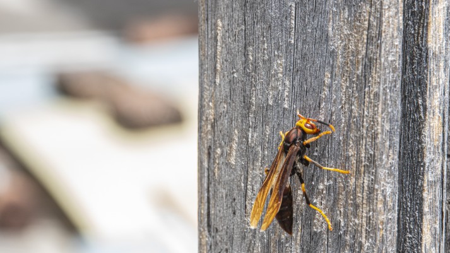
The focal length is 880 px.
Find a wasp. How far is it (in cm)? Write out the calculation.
Pixel: (284, 173)
Edges: (265, 229), (313, 118)
Span in pixels = √((313 − 265)² + (229 − 118)²) = 121 px
True span ≈ 2.4 cm
Depth = focal length × true span ÷ span in pixels = 880 × 2.4 ÷ 121 = 17.5 cm
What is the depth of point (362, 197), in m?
0.155
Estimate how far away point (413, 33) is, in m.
0.150
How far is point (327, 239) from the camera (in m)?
0.162
